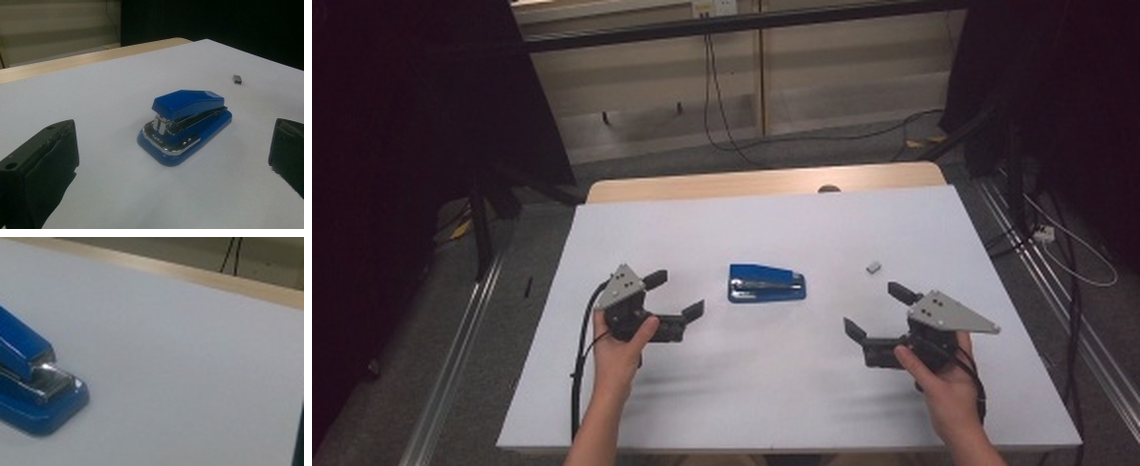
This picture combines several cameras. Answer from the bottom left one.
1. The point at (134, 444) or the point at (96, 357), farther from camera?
the point at (96, 357)
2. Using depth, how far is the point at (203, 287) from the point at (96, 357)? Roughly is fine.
~16 cm
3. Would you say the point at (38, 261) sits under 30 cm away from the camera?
no
